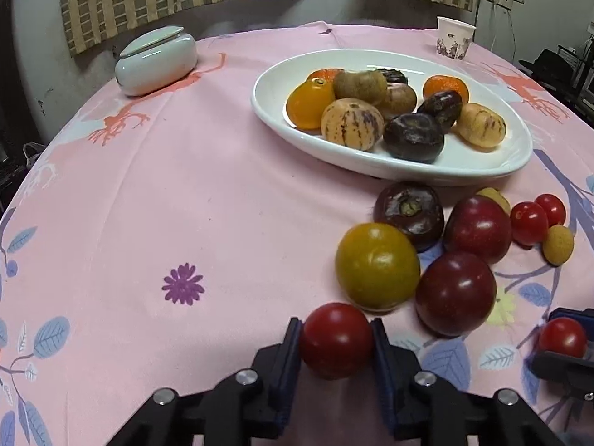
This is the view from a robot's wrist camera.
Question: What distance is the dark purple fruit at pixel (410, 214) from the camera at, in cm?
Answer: 14.8

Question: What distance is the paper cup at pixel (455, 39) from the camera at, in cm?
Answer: 34.1

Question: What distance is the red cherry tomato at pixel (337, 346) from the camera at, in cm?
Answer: 10.1

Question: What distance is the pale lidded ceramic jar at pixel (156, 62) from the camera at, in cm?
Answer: 25.9

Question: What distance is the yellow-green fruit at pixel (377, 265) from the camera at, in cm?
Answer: 11.3

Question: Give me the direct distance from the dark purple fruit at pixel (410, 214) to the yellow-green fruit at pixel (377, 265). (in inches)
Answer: 2.0

